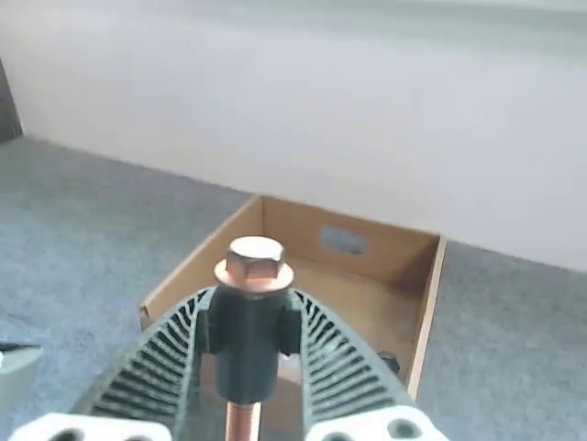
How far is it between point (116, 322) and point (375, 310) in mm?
231

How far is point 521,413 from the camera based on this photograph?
0.303 metres

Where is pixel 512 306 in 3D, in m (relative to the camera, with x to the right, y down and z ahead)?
(0.203, 0.083, 0.402)

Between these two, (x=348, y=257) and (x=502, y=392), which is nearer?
(x=502, y=392)

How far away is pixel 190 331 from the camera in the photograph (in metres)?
0.103

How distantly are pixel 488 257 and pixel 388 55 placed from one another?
0.812ft

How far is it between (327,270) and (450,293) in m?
0.125

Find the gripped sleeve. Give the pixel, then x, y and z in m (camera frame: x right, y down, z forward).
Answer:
[249, 341], at (-0.015, 0.033, 0.113)

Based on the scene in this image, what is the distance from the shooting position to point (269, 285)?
109mm

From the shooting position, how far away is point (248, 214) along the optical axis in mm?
397

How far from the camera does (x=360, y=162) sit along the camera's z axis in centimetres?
48.3

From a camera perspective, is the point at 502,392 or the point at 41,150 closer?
the point at 502,392

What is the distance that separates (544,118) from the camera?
0.387m

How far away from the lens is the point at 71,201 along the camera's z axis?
0.533 metres

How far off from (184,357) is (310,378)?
0.029 meters

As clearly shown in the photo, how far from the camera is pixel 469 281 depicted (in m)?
0.432

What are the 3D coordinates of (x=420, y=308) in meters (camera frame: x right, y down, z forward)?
(0.113, 0.083, 0.396)
